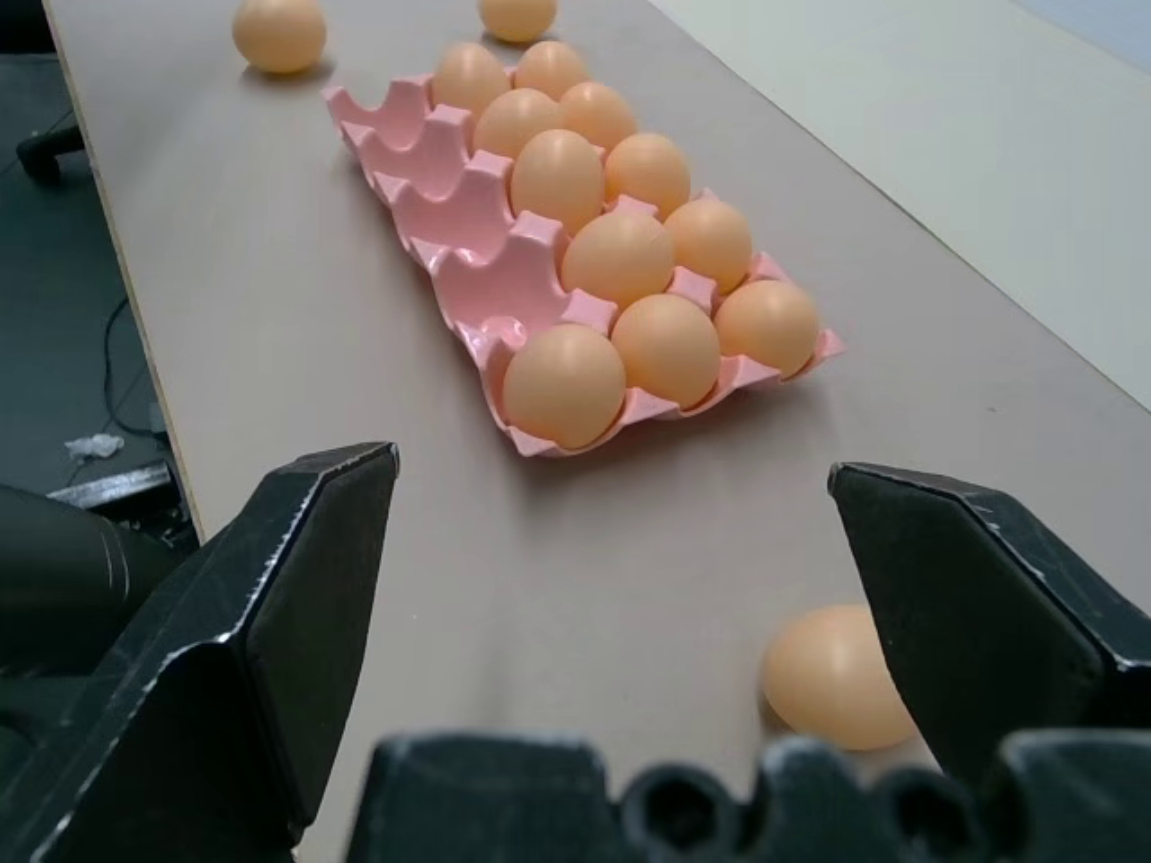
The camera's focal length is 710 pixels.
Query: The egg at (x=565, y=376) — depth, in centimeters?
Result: Looks like 22.4cm.
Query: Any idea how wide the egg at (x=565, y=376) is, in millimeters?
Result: I'd put it at 39mm.
